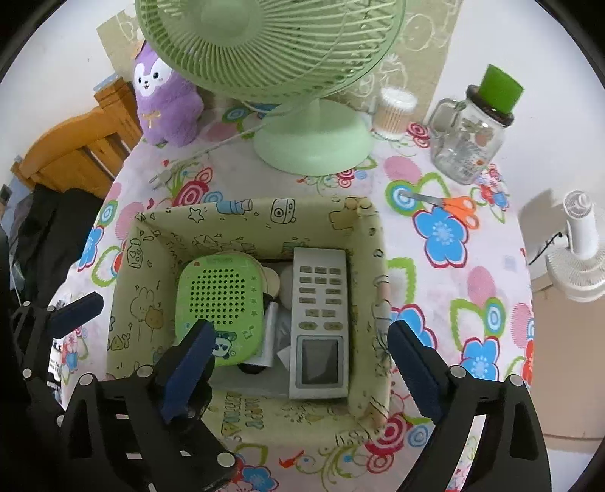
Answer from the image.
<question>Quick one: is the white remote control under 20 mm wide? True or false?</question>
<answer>false</answer>
